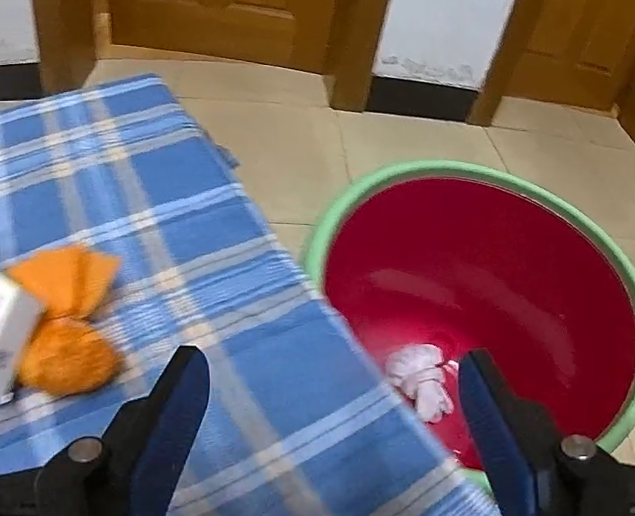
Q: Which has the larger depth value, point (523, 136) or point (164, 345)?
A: Point (523, 136) is the more distant one.
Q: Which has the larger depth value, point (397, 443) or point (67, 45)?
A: Point (67, 45) is the more distant one.
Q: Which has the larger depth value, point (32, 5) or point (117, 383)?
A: Point (32, 5) is the more distant one.
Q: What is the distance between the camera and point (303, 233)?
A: It's roughly 41.2 inches from the lens.
